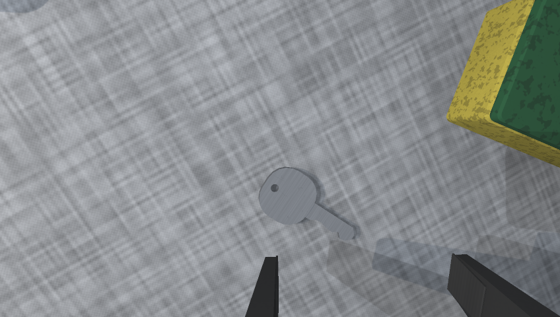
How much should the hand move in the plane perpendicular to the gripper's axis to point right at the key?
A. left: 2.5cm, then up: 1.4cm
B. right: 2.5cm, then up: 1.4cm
A
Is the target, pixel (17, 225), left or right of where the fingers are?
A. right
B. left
B
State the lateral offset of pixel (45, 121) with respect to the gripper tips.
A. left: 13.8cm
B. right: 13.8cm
A
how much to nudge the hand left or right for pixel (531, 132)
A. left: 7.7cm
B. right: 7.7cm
B
